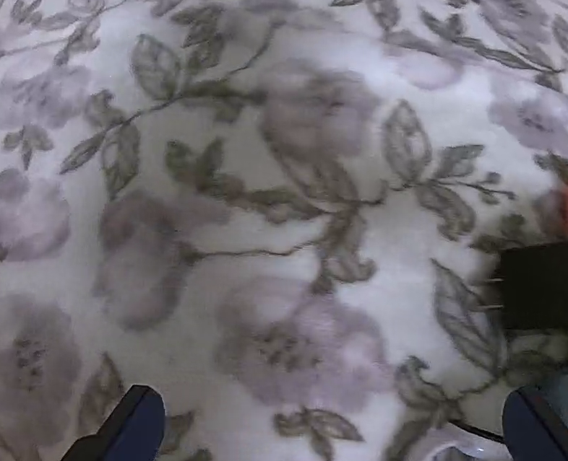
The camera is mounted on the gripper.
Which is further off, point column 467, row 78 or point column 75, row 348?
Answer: point column 467, row 78
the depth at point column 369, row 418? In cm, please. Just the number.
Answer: 17.4
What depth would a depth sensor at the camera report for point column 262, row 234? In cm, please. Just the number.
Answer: 20.1
